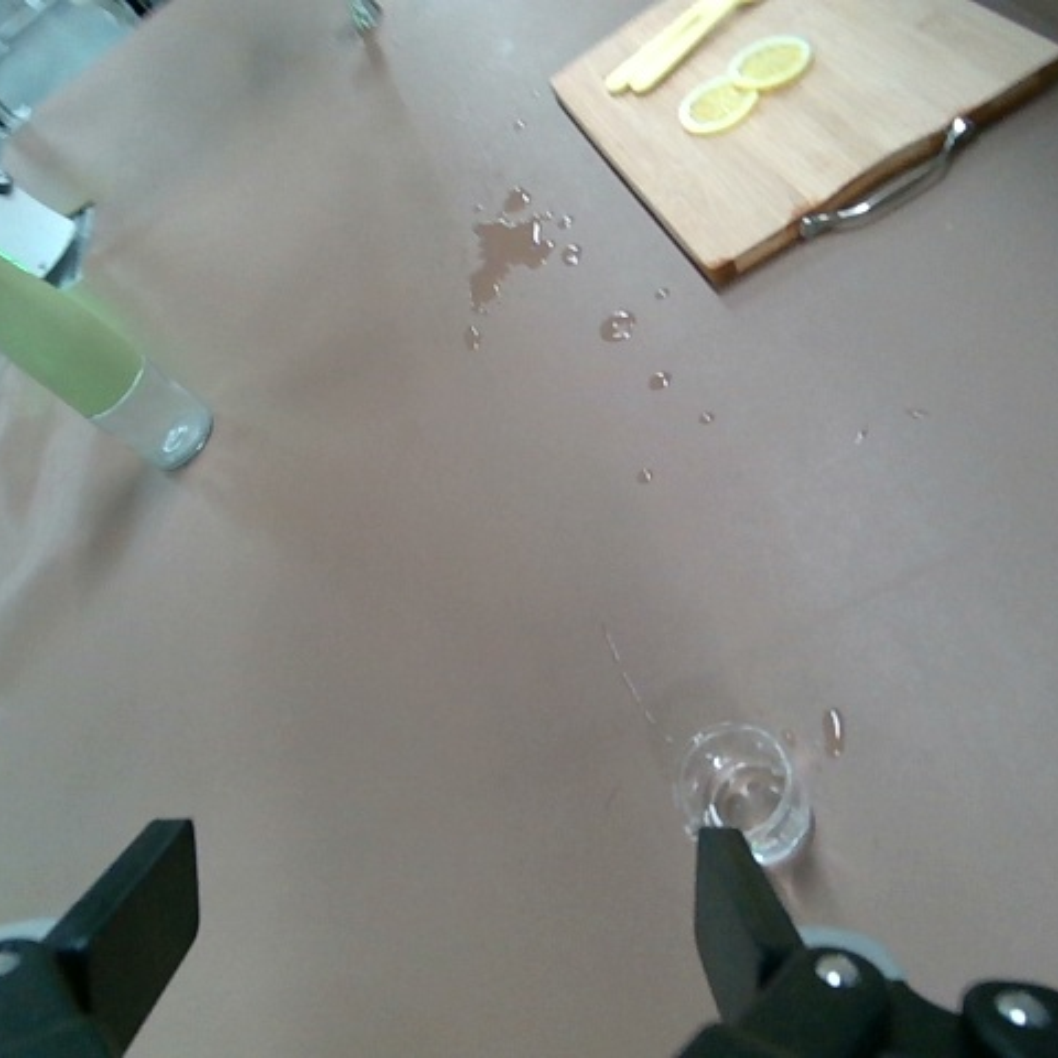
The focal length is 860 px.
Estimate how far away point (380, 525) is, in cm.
59.5
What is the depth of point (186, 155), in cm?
111.9
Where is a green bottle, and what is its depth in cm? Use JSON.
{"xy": [65, 349], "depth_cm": 64.6}
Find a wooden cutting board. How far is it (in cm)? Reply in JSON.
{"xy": [902, 111], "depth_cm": 53.7}
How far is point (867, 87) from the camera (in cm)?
56.2
